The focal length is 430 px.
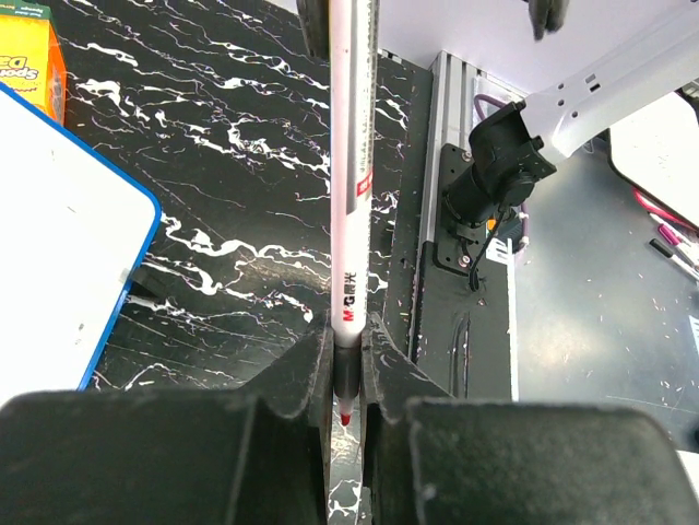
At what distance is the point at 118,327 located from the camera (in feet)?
1.165

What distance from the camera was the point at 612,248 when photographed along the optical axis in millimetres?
653

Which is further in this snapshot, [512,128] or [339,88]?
[512,128]

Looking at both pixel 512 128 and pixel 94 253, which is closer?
pixel 94 253

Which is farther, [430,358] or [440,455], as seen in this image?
[430,358]

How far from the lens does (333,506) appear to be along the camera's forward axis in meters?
0.359

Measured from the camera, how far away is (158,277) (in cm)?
38.6

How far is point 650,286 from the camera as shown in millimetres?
650

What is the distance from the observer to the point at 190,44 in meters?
0.513

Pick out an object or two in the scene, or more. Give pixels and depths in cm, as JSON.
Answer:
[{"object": "small orange box", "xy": [24, 49], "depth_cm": 35.5}, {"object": "white marker", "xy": [352, 164], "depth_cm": 10.2}]

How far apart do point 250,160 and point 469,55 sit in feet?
1.505

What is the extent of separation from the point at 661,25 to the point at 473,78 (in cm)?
38.4

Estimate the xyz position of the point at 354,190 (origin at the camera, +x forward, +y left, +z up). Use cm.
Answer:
(10.4, -0.1, 1.8)

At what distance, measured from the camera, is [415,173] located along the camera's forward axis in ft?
1.868

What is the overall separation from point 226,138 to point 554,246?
46.2 cm

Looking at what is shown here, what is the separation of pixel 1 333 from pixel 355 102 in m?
0.296

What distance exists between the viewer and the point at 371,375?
9.3cm

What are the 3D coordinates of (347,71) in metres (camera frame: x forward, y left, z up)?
(0.092, 0.001, 0.042)
